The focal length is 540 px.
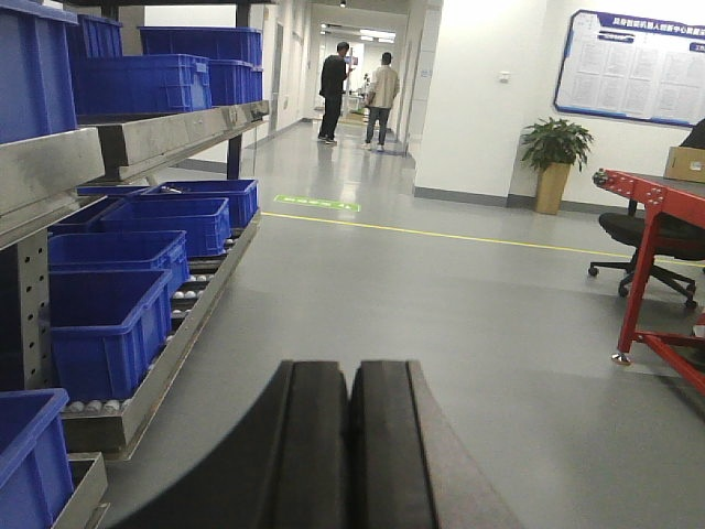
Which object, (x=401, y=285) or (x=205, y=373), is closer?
(x=205, y=373)

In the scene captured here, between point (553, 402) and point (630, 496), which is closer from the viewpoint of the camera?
point (630, 496)

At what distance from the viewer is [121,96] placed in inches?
56.46

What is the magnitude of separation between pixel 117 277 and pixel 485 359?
150.0 centimetres

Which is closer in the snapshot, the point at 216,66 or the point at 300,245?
the point at 216,66

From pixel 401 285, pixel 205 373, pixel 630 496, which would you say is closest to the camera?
pixel 630 496

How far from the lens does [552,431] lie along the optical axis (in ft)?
5.896

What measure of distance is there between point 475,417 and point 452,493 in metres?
1.888

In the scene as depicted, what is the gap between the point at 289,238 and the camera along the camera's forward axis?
3.544 metres

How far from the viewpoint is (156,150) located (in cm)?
104.2

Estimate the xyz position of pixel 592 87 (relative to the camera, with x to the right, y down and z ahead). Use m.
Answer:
(2.413, -1.512, 5.283)

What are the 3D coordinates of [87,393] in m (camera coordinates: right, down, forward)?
(-0.515, 0.304, 1.092)

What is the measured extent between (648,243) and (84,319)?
2126mm

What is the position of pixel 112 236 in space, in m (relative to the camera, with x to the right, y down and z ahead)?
(-0.723, -0.021, 1.696)

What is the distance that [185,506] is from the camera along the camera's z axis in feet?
0.239

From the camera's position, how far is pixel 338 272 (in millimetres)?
3010

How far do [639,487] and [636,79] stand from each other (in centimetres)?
476.5

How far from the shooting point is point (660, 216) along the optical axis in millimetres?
2233

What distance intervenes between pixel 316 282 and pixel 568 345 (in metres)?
1.238

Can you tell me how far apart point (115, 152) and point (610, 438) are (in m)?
1.739

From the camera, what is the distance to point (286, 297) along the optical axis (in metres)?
2.601

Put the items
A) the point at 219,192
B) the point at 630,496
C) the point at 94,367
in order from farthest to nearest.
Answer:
the point at 219,192
the point at 630,496
the point at 94,367

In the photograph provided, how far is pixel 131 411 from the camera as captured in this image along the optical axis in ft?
3.458
